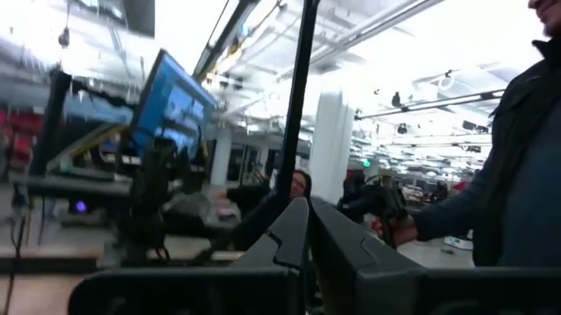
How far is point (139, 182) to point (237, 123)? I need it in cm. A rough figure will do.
about 415cm

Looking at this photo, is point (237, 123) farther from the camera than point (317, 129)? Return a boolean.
true

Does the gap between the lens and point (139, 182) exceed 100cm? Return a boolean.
false

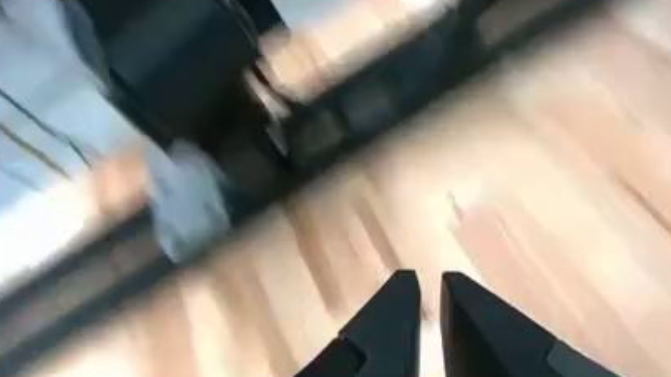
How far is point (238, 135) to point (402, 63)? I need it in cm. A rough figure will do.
about 13cm

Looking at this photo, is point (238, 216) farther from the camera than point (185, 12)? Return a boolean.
true

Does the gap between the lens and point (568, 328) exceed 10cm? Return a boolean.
true

